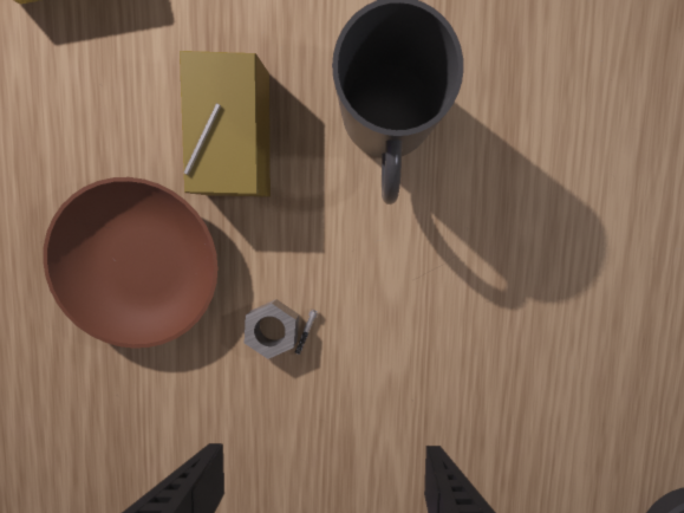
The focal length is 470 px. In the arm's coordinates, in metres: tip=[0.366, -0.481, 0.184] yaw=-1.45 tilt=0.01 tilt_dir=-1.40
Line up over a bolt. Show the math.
Bolt: pixel (306, 330)
Where the gripper would land: (348, 317)
Error right in the picture ≈ -0.033 m
Error up in the picture ≈ -0.009 m
Picture right, in the arm's axes = (cos(yaw), sin(yaw)) = (cos(-1.45), sin(-1.45)) = (0.121, -0.993)
Picture up, in the arm's axes = (-sin(yaw), cos(yaw)) = (0.993, 0.121)
Move = error right × picture right + error up × picture up = -0.033 × (0.121, -0.993) + (-0.009) × (0.993, 0.121) = (-0.013, 0.032) m
New position = tip + move = (0.366, -0.481) + (-0.013, 0.032) = (0.353, -0.449) m
Distance to move = √((-0.013)² + 0.032²) = 0.035 m
Lined up before moving (within 0.02 m)? 0.035 ≥ 0.02, so no
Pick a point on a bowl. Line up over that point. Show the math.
Bowl: pixel (130, 263)
Where the gripper would land: (348, 317)
Error right in the picture ≈ -0.171 m
Error up in the picture ≈ 0.043 m
Picture right, in the arm's axes = (cos(yaw), sin(yaw)) = (cos(-1.45), sin(-1.45)) = (0.121, -0.993)
Picture up, in the arm's axes = (-sin(yaw), cos(yaw)) = (0.993, 0.121)
Move = error right × picture right + error up × picture up = -0.171 × (0.121, -0.993) + 0.043 × (0.993, 0.121) = (0.022, 0.175) m
New position = tip + move = (0.366, -0.481) + (0.022, 0.175) = (0.388, -0.306) m
Distance to move = √(0.022² + 0.175²) = 0.176 m
Lined up before moving (within 0.02 m)? 0.176 ≥ 0.02, so no
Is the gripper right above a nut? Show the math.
Nut: pixel (264, 342)
Where the gripper would land: (348, 317)
Error right in the picture ≈ -0.066 m
Error up in the picture ≈ -0.017 m
Picture right, in the arm's axes = (cos(yaw), sin(yaw)) = (cos(-1.45), sin(-1.45)) = (0.121, -0.993)
Picture up, in the arm's axes = (-sin(yaw), cos(yaw)) = (0.993, 0.121)
Move = error right × picture right + error up × picture up = -0.066 × (0.121, -0.993) + (-0.017) × (0.993, 0.121) = (-0.025, 0.063) m
New position = tip + move = (0.366, -0.481) + (-0.025, 0.063) = (0.341, -0.418) m
Distance to move = √((-0.025)² + 0.063²) = 0.068 m
Lined up (within 0.02 m)? 0.068 ≥ 0.02, so no
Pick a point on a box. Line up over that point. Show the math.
Box: pixel (233, 128)
Where the gripper would land: (348, 317)
Error right in the picture ≈ -0.077 m
Error up in the picture ≈ 0.140 m
Picture right, in the arm's axes = (cos(yaw), sin(yaw)) = (cos(-1.45), sin(-1.45)) = (0.121, -0.993)
Picture up, in the arm's axes = (-sin(yaw), cos(yaw)) = (0.993, 0.121)
Move = error right × picture right + error up × picture up = -0.077 × (0.121, -0.993) + 0.140 × (0.993, 0.121) = (0.130, 0.093) m
New position = tip + move = (0.366, -0.481) + (0.130, 0.093) = (0.496, -0.388) m
Distance to move = √(0.130² + 0.093²) = 0.160 m
Lined up before moving (within 0.02 m)? 0.160 ≥ 0.02, so no
